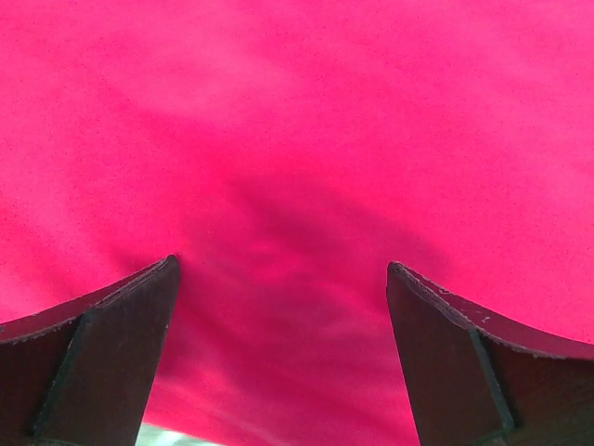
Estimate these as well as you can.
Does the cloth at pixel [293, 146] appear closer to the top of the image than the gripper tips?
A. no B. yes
B.
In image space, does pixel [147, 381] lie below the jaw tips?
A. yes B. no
A.
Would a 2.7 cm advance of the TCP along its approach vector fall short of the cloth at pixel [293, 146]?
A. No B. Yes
B.
